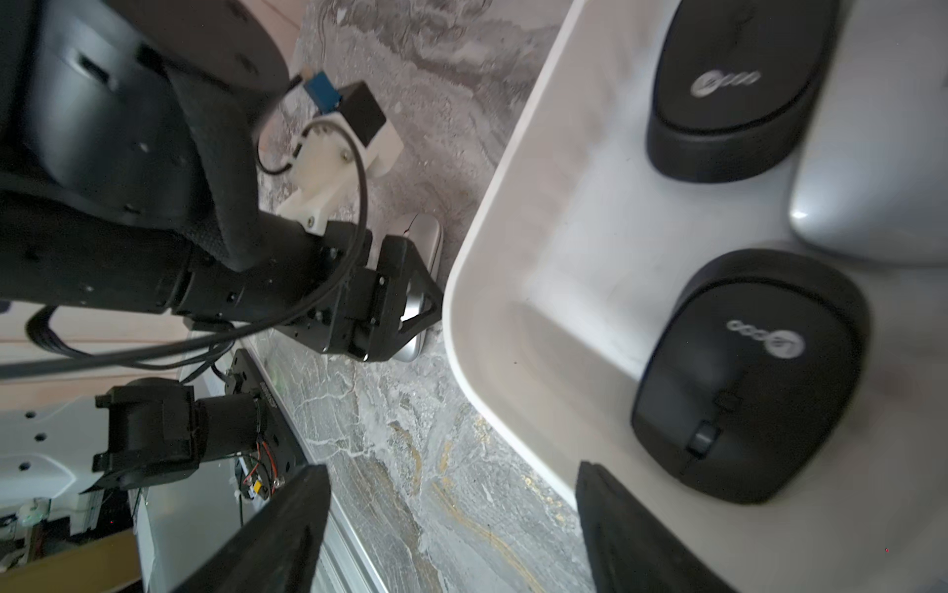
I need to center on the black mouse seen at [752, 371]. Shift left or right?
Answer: right
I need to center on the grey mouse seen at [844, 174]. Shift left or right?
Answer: right
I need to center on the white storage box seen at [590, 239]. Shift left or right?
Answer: right
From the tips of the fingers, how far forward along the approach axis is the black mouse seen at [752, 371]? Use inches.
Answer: approximately 1.5 inches
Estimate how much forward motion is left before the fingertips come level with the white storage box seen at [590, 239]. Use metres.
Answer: approximately 0.120 metres
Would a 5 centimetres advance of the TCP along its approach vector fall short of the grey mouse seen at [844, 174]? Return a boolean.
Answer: true
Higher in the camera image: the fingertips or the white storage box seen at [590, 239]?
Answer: the white storage box seen at [590, 239]
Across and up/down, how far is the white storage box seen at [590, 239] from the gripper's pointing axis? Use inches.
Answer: right: 3.0 inches and up: 1.1 inches
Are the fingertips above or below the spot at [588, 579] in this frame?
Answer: above
